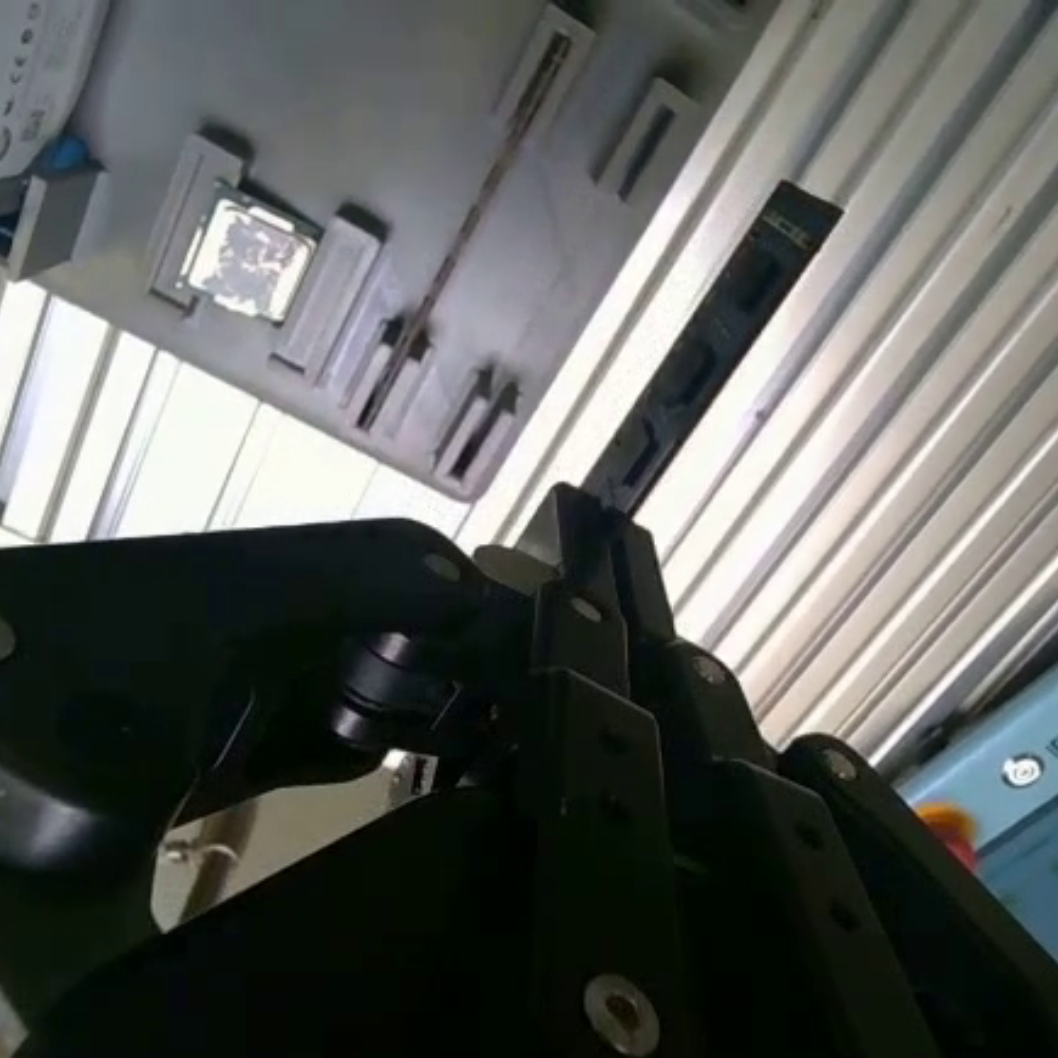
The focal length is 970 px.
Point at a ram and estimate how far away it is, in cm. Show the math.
Position in the image: (716, 329)
Opposite edges: (608, 501), (811, 197)
Span in the image = sqrt((811 - 608)**2 + (501 - 197)**2) = 366 px
Physical span ~ 5.4 cm
Distance = focal length * physical span / span in the image = 970 * 5.4 / 366 = 14.3 cm
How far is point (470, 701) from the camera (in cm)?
11.0
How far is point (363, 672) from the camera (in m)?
0.10
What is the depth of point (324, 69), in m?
0.29
